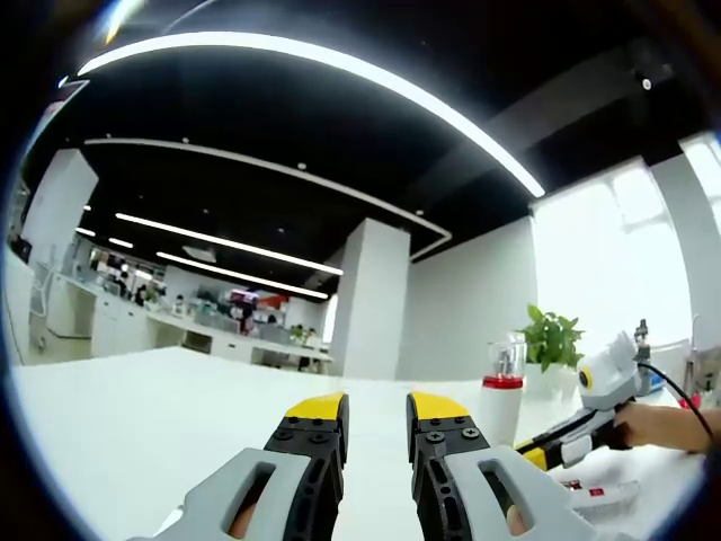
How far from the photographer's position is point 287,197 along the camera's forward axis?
9.842 feet

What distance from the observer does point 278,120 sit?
1.87 m

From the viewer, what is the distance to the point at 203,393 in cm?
33.3

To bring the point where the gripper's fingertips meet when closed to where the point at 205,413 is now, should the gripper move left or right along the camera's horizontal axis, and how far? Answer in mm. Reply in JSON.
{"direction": "left", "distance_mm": 249}

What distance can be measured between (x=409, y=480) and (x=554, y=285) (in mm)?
2515

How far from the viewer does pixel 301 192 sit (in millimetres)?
2881

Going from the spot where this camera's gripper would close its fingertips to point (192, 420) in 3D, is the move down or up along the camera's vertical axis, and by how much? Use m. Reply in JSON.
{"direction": "down", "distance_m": 0.132}

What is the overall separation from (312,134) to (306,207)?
50.10 inches

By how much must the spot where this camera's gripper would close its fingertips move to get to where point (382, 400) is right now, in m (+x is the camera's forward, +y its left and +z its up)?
(0.503, -0.032, -0.279)

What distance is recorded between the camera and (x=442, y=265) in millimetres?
3699

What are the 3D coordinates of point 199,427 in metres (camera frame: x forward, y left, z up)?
(0.206, 0.222, -0.183)

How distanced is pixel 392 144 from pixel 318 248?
2.67 meters

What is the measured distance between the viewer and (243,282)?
510.7 cm

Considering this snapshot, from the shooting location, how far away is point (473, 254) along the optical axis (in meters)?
3.11

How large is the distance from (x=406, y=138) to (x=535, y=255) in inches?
72.22

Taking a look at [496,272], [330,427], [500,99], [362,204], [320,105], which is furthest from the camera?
[362,204]

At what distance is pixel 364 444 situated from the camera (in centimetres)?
29.7

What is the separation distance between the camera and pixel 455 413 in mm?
82

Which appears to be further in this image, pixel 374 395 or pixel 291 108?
pixel 291 108

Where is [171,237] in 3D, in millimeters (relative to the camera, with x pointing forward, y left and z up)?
(3877, 4495, 1074)

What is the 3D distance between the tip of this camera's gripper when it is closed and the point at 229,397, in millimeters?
408

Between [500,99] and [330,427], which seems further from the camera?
[500,99]

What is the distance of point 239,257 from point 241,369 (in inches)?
198.32

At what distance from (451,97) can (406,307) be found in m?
3.48

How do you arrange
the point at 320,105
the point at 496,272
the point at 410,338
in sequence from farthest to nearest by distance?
1. the point at 410,338
2. the point at 496,272
3. the point at 320,105

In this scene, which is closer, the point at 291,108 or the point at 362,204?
the point at 291,108

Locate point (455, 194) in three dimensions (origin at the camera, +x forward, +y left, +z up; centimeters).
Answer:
(261.9, -100.8, 109.4)
